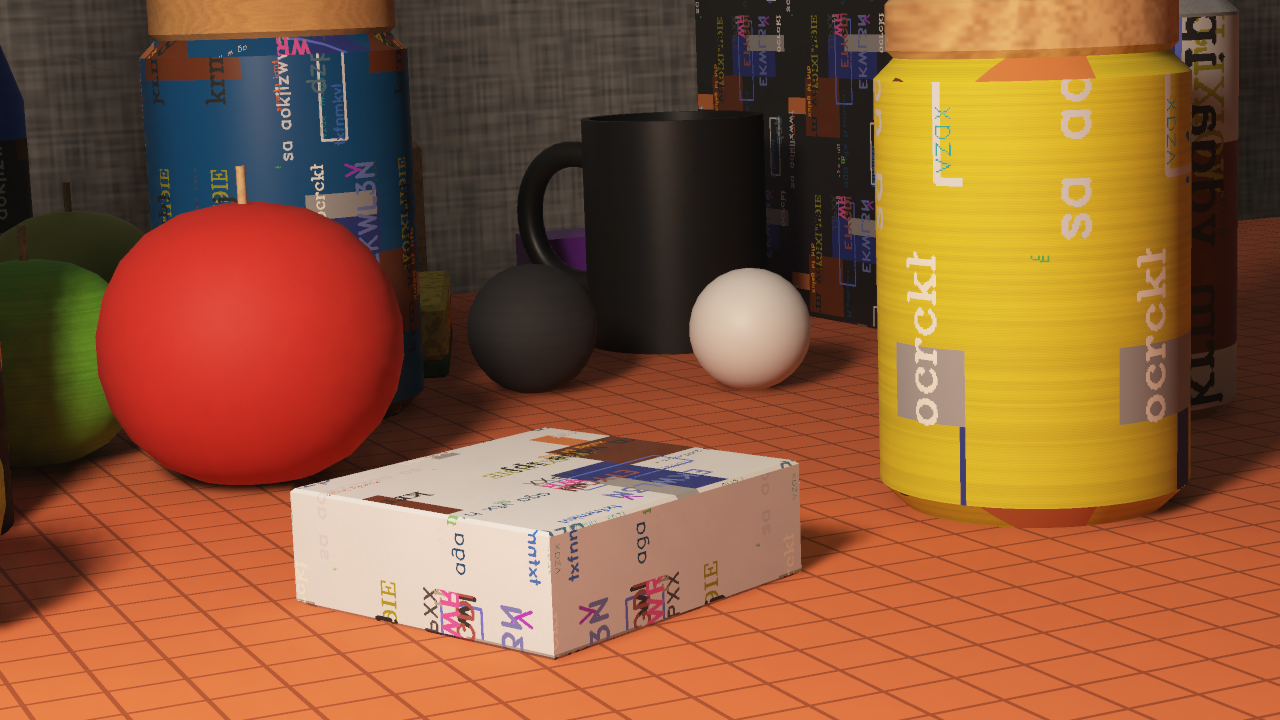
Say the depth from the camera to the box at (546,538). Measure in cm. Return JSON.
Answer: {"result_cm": 43.7}
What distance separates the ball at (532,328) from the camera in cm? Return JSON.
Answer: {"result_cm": 71.9}
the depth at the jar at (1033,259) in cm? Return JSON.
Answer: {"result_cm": 51.9}
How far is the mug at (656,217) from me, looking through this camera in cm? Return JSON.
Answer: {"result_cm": 80.7}
